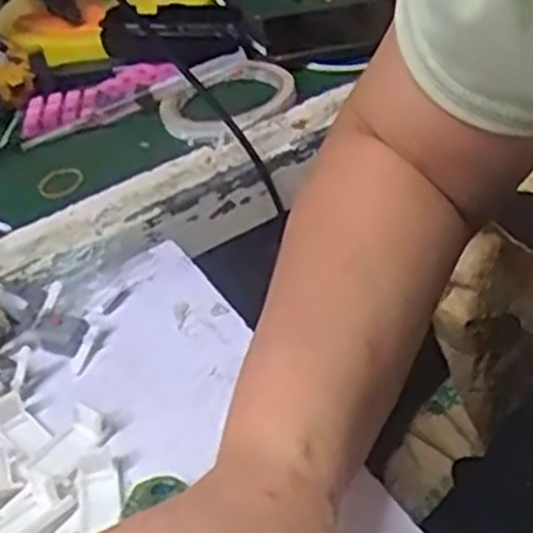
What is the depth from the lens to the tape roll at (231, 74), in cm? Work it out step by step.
Edges: (166, 130), (290, 72)
Actual span parallel to the image plane ≈ 9.8 cm
Span in pixels = √((290 − 166)² + (130 − 72)²) = 137 px
Focal length ≈ 820 px
Distance = focal length × actual span / span in pixels = 820 × 9.8 / 137 = 58.7 cm
